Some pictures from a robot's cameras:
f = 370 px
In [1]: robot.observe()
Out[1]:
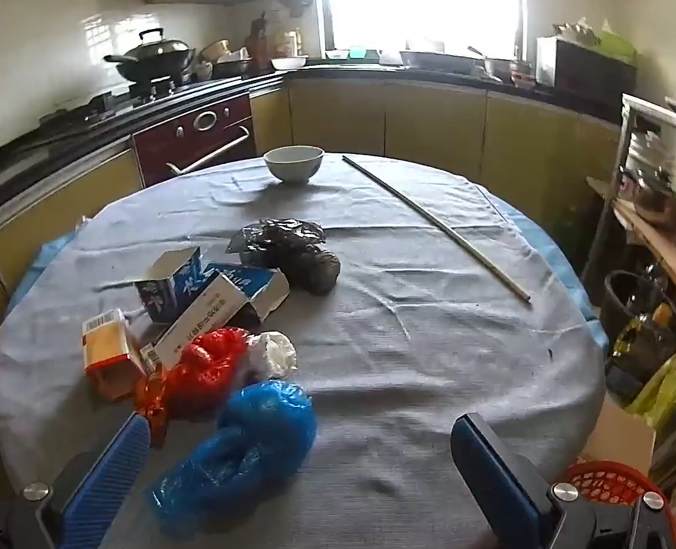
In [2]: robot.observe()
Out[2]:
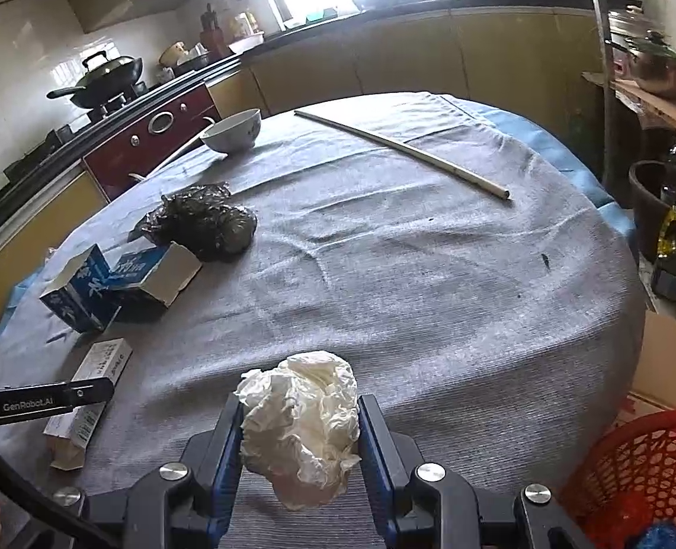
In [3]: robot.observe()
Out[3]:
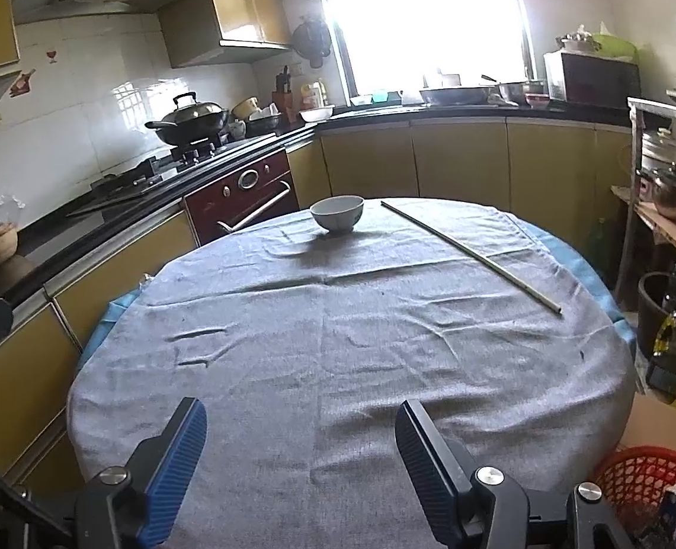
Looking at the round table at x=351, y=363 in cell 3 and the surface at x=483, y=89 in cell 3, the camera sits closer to the round table at x=351, y=363 in cell 3.
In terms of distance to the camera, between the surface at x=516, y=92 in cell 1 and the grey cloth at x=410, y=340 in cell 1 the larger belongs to the surface at x=516, y=92 in cell 1.
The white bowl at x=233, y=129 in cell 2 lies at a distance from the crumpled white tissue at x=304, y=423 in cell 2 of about 22 in.
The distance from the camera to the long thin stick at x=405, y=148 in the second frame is 16 in.
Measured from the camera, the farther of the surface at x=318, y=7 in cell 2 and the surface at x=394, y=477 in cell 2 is the surface at x=318, y=7 in cell 2.
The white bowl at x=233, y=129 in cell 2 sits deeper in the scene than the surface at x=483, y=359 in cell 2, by 15 in.
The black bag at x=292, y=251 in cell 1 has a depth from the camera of 16 in.
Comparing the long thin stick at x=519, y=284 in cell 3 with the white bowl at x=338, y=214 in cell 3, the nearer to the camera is the long thin stick.
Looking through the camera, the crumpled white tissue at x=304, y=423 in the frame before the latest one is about 4 in away.
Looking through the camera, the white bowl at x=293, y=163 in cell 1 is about 25 in away.
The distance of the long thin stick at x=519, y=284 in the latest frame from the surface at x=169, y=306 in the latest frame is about 23 in.
